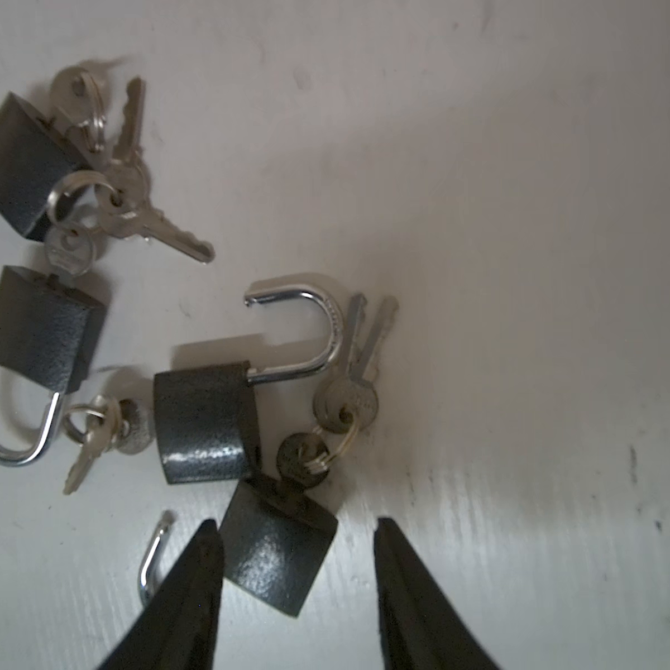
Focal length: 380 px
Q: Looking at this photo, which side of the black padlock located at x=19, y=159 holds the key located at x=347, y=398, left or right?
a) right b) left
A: a
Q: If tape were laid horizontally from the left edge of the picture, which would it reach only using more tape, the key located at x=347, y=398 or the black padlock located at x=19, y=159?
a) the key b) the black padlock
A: a
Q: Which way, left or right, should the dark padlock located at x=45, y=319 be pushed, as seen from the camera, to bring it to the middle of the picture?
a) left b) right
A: b
